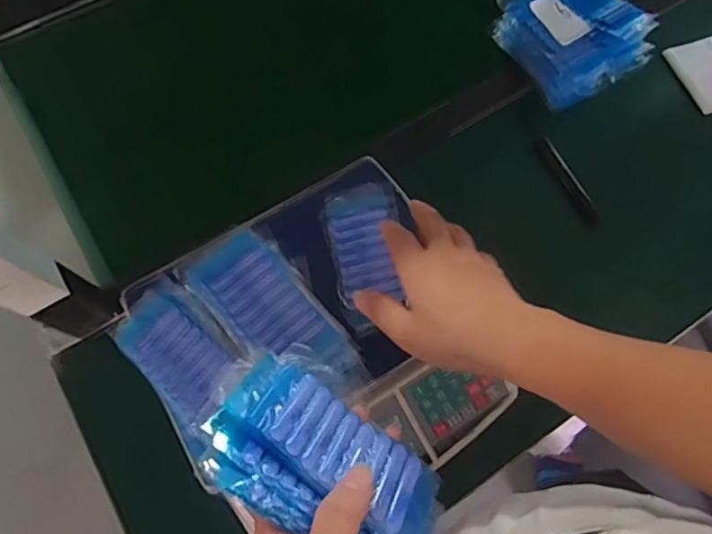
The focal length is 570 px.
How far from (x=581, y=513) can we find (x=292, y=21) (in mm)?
837

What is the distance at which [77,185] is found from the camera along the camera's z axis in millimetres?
871

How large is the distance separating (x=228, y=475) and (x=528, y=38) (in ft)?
2.05

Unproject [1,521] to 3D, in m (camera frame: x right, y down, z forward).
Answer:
(-0.841, 0.607, 1.463)

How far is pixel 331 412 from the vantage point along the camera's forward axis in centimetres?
34.6

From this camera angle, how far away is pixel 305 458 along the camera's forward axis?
0.32 meters

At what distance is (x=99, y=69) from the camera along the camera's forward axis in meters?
0.90

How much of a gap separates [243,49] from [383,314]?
2.315 feet

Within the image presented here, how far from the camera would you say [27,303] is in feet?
1.70

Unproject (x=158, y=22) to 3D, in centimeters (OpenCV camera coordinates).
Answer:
(-30.8, -38.8, 91.1)

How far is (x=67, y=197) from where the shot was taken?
733 mm

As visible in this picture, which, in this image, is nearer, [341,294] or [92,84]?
[341,294]

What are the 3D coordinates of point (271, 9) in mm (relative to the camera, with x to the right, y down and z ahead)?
(-136, -422, 926)

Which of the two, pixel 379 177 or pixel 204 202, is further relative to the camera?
pixel 204 202

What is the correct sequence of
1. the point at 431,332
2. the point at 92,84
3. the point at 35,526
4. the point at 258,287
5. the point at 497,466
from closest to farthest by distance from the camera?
the point at 431,332 < the point at 258,287 < the point at 497,466 < the point at 92,84 < the point at 35,526

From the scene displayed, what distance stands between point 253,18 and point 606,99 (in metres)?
0.57

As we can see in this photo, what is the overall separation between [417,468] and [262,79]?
0.77 meters

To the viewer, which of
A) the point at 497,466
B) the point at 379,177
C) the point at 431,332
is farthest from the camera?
the point at 497,466

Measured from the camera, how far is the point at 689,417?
0.31 metres

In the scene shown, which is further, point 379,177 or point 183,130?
point 183,130

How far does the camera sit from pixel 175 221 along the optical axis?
0.93 metres

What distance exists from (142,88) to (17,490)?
1121mm

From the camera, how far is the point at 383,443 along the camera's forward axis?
0.35 metres
